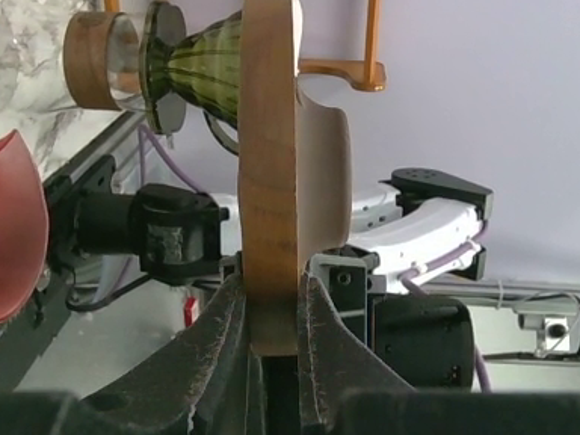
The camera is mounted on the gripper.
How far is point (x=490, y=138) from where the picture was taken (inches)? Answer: 31.8 inches
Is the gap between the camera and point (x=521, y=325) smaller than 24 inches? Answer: no
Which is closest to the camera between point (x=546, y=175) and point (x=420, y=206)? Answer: point (x=420, y=206)
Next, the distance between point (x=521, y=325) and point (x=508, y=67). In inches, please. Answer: 16.3 inches
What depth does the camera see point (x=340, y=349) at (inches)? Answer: 3.7 inches
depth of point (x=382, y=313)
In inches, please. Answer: 13.9 inches
